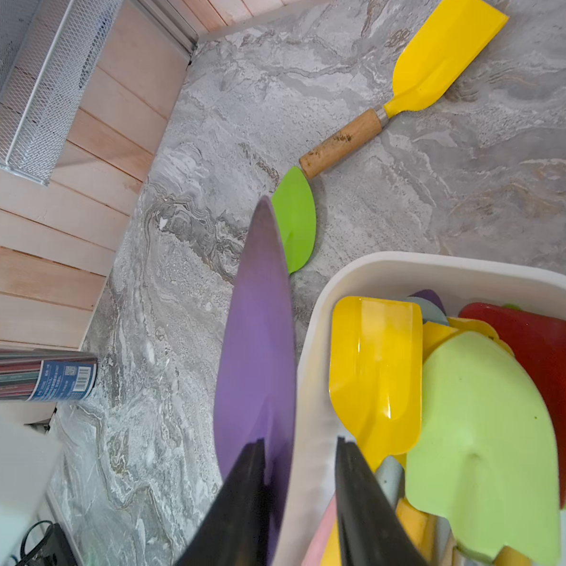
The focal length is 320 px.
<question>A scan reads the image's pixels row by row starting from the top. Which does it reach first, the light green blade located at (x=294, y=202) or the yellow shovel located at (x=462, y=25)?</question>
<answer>the yellow shovel</answer>
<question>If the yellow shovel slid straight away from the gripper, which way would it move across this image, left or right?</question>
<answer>right</answer>
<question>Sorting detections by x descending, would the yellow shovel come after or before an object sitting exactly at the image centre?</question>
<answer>before</answer>
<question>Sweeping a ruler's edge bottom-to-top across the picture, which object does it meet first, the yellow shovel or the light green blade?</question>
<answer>the light green blade</answer>
